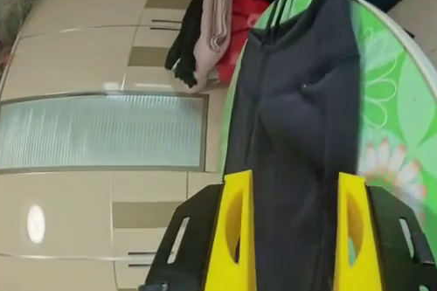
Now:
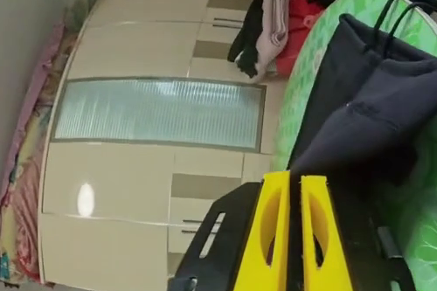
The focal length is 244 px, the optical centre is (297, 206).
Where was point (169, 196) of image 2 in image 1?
[112, 227]
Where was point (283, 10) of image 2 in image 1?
[225, 9]
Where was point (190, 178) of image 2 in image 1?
[131, 206]
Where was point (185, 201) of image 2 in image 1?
[129, 232]
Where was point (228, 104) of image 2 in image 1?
[170, 118]
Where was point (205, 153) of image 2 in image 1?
[148, 175]
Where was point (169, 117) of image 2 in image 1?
[107, 137]
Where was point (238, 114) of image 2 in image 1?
[180, 128]
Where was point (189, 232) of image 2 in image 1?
[136, 264]
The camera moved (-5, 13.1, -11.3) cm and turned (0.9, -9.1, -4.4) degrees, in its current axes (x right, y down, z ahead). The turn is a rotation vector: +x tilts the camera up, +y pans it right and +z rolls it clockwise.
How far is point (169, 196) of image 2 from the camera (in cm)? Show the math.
Same point in image 1: (112, 227)
Lens distortion: too large to triangulate
Depth ~ 150.5 cm
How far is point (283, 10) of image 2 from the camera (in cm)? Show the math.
Same point in image 1: (225, 9)
Lens distortion: too large to triangulate
Depth ~ 121.7 cm
